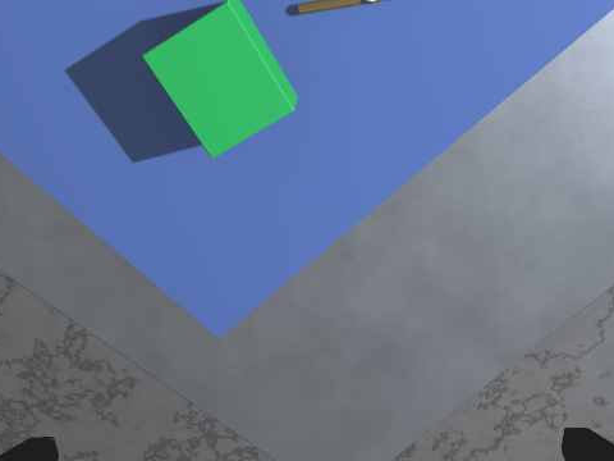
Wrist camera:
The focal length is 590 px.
<question>What depth does the camera see the block located at (223, 77) at (mm)?</question>
<answer>233</answer>
<question>please estimate depth for the spot at (439, 21)
Give it in mm.</question>
<answer>252</answer>
<question>How far does the camera sit from the spot at (282, 325) (mm)?</question>
<answer>315</answer>
<question>depth of the spot at (580, 49)
Give it in mm.</question>
<answer>254</answer>
<question>Which of the spot at (461, 0) and the spot at (174, 357) is at the greater distance from the camera?</question>
<answer>spot at (174, 357)</answer>
<question>what is distance of the spot at (532, 197) to the camera
Give it in mm.</question>
<answer>282</answer>
<question>I want to know how far the spot at (113, 364) is from the camera. Give it in mm.</question>
<answer>1127</answer>
